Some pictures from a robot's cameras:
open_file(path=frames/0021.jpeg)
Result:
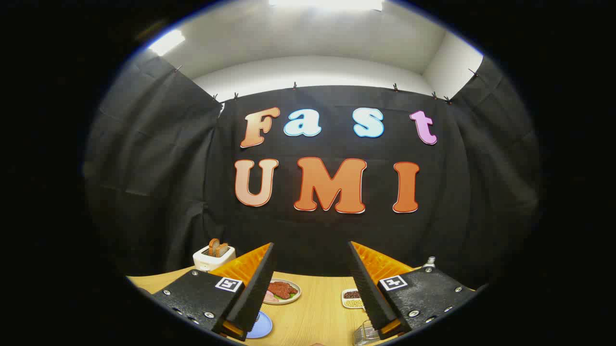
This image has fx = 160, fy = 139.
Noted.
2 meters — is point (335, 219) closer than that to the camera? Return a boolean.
true
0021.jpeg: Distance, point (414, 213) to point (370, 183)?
~0.320 meters
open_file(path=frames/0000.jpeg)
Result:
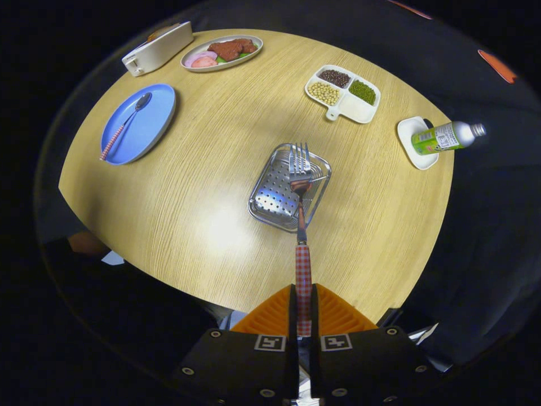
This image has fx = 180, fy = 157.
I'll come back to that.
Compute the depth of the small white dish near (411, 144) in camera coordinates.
That's 0.289 meters.
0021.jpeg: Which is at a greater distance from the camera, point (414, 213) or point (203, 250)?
Point (414, 213) lies farther out.
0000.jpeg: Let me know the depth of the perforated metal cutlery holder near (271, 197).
I'd estimate 0.288 meters.
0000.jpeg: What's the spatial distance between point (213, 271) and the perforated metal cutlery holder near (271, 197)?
Just about 0.190 meters.
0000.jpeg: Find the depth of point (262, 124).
Maybe 0.296 meters.
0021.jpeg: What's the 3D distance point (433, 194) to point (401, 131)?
It's about 0.468 meters.
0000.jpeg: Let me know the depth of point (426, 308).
Approximately 0.278 meters.
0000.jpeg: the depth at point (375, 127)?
0.290 meters, roughly.
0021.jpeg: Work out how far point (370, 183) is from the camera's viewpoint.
Its depth is about 0.783 meters.
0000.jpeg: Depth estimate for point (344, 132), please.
0.292 meters.
